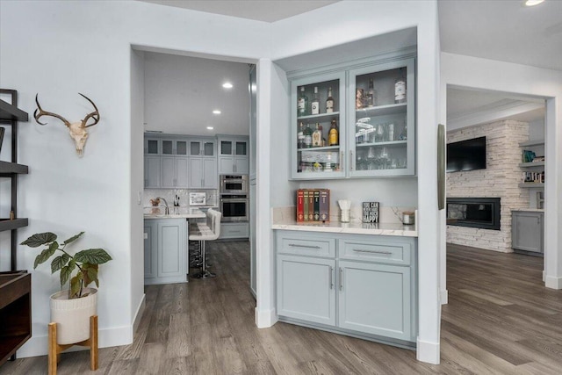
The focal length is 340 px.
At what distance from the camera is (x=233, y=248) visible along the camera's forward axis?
23.9 ft

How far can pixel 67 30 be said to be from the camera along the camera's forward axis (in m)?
2.52

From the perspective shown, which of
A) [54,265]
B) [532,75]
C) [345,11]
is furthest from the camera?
[532,75]

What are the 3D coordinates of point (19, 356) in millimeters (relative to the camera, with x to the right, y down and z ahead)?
(-1850, 1194, 2375)

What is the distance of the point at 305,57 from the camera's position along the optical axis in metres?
2.91

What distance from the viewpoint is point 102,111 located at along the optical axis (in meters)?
2.56

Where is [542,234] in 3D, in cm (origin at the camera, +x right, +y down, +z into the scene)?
(467, 83, 600)

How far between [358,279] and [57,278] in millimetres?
2259

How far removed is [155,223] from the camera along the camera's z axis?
14.3 ft

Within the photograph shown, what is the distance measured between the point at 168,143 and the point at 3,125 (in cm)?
588

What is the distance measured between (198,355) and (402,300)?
5.06 feet

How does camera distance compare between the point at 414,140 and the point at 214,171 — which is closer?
the point at 414,140

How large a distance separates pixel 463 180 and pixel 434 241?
20.0 ft

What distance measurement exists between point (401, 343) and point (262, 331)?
1.12 m

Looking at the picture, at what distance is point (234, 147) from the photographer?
847 centimetres

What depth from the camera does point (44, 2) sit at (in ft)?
8.14

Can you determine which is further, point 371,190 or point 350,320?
point 371,190

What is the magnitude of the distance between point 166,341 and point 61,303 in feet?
2.79

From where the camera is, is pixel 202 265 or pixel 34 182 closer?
pixel 34 182

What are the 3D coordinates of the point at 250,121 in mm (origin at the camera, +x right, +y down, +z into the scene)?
(-352, -764, 3893)

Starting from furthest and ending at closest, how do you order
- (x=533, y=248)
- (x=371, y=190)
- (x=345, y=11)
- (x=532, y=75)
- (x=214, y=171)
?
(x=214, y=171), (x=533, y=248), (x=532, y=75), (x=371, y=190), (x=345, y=11)

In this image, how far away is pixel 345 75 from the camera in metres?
2.98

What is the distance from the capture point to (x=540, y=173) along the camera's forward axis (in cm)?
653
